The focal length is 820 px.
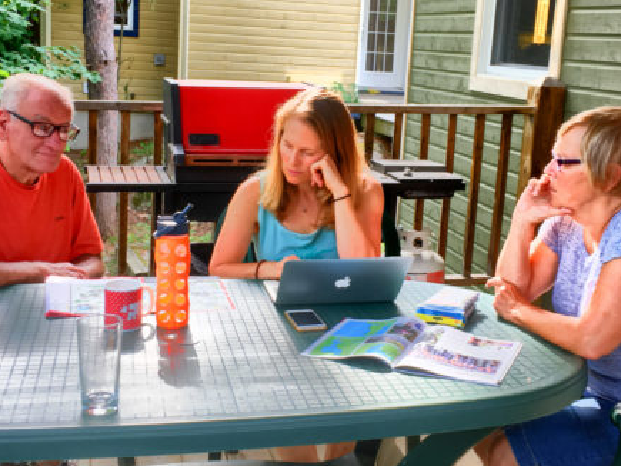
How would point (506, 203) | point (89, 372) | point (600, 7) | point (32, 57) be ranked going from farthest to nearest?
point (32, 57)
point (506, 203)
point (600, 7)
point (89, 372)

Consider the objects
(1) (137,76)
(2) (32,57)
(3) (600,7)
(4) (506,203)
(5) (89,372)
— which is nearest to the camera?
(5) (89,372)

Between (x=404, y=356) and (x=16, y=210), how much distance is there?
48.7 inches

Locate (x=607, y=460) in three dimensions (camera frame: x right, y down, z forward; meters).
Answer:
(0.61, 0.47, 1.68)

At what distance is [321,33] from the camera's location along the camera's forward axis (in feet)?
37.8

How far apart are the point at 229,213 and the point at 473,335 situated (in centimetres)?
85

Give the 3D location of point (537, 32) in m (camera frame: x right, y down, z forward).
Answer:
(1.38, -1.22, 4.94)

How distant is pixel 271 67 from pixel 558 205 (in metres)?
9.98

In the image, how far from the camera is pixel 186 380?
1425 millimetres

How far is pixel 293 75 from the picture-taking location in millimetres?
11589

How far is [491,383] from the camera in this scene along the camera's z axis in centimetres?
147

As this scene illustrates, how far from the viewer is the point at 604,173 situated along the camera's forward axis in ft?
5.73

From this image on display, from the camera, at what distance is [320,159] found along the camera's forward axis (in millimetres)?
2267

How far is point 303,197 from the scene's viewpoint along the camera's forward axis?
2352 millimetres

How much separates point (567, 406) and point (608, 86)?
273 centimetres

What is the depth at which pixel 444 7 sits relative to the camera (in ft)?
20.1

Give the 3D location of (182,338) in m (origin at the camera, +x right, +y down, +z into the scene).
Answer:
(-0.25, 0.21, 1.63)

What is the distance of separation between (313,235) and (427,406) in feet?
3.34

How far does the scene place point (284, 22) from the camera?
11355 mm

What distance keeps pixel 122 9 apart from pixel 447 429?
34.9ft

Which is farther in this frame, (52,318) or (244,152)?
(244,152)

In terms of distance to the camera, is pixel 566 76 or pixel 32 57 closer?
pixel 566 76

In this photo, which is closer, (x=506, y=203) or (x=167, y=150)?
(x=167, y=150)
